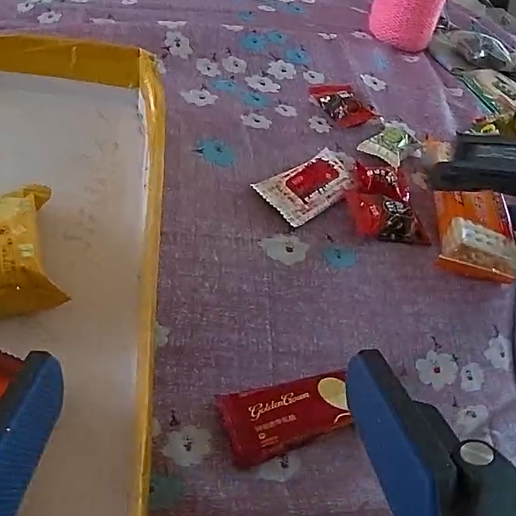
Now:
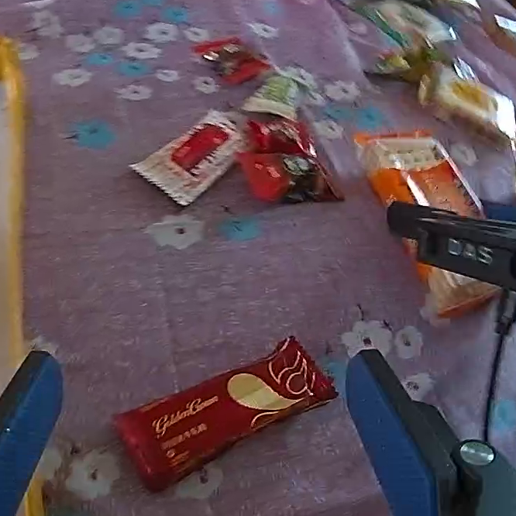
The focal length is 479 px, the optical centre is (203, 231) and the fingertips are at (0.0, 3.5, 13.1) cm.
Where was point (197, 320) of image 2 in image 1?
[296, 327]
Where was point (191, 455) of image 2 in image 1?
[280, 440]
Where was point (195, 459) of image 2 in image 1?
[282, 444]
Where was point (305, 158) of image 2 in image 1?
[402, 203]
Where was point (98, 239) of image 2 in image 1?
[215, 243]
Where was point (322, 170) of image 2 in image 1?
[415, 216]
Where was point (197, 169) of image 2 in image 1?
[308, 198]
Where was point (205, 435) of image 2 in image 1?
[294, 425]
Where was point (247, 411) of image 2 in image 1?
[332, 409]
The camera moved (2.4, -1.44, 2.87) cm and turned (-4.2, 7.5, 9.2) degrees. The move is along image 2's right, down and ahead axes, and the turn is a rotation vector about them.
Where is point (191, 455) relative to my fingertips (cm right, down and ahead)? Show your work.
Match in image 1: (280, 440)
Lens distortion: significant, but it mostly cancels in the depth
Corrected for the turn = (280, 440) rotated by (4.2, -7.5, -9.2) degrees = (244, 387)
Disparity in y = 387 - 455 = -68 px
Pixels from centre = 387 - 231 = 156 px
Depth = (focal length · move down - pixels from centre · move ahead) / disparity = (479 · (-1.44) - 156 · 2.87) / (-68) = (-689.76 - 447.72) / (-68) = -1137.48 / (-68) = 16.7 cm
Right of the camera ≈ -0.5 cm
Down from the camera ≈ 8.4 cm
Offset = (right, down, depth) - fingertips = (-0.5, 8.4, 16.7) - (0.0, 3.5, 13.1) = (-0.5, 4.9, 3.6) cm
Between the fingers? no
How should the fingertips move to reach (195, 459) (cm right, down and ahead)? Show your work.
Match in image 1: (282, 444)
Lens distortion: significant, but it mostly cancels in the depth
Corrected for the turn = (282, 444) rotated by (4.2, -7.5, -9.2) degrees = (246, 391)
Disparity in y = 391 - 459 = -68 px
Pixels from centre = 391 - 231 = 160 px
Depth = (focal length · move down - pixels from centre · move ahead) / disparity = (479 · (-1.44) - 160 · 2.87) / (-68) = (-689.76 - 459.2) / (-68) = -1148.96 / (-68) = 16.9 cm
Right of the camera ≈ -0.3 cm
Down from the camera ≈ 8.8 cm
Offset = (right, down, depth) - fingertips = (-0.3, 8.8, 16.9) - (0.0, 3.5, 13.1) = (-0.3, 5.3, 3.8) cm
Between the fingers? no
